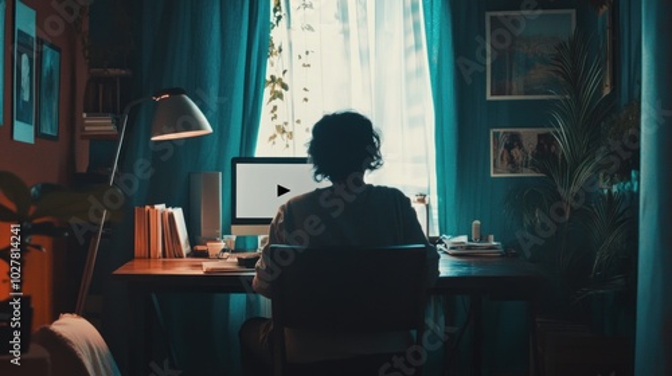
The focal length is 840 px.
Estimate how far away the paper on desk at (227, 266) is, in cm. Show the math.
Edges: (202, 267), (253, 267)
Actual span ≈ 18.8 cm
Apparent span = 253 - 202 = 51 px
Distance from the camera = focal length × actual span / apparent span = 840 × 18.8 / 51 = 309.6 cm
